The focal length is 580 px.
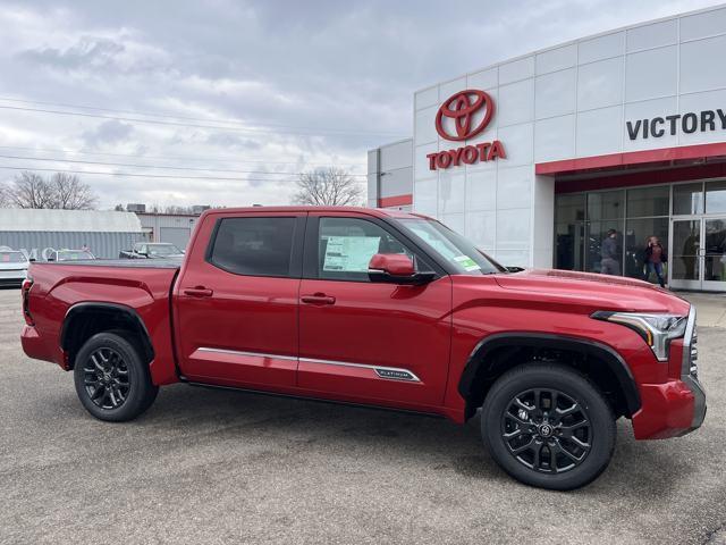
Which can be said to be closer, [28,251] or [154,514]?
[154,514]

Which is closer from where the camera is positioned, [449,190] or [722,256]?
[722,256]

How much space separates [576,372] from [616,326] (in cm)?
38

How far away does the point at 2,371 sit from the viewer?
22.8ft

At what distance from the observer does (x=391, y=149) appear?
31734mm

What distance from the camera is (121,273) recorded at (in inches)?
190

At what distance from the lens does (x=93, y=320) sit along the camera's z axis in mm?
5148

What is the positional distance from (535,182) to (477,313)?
13639mm

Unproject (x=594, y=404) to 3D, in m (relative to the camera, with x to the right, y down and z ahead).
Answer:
(1.38, 0.79, 3.46)

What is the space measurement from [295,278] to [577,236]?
17.0 m

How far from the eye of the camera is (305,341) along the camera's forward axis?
4.15 meters

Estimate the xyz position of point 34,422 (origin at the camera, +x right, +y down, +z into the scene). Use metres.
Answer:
(-2.78, 1.27, 4.93)

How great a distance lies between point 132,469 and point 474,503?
2.26m

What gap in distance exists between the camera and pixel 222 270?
4.52 m

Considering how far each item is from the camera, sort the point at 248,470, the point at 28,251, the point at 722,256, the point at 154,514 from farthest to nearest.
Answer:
1. the point at 28,251
2. the point at 722,256
3. the point at 248,470
4. the point at 154,514

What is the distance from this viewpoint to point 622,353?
11.1ft

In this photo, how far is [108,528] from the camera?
10.2 ft

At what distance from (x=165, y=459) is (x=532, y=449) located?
8.22ft

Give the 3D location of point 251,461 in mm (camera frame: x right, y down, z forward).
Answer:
(-778, 1315, 4047)

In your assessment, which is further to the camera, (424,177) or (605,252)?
(424,177)

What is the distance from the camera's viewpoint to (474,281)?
12.5 ft

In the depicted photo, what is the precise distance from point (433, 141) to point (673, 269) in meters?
8.21

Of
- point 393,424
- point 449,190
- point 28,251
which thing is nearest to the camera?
point 393,424
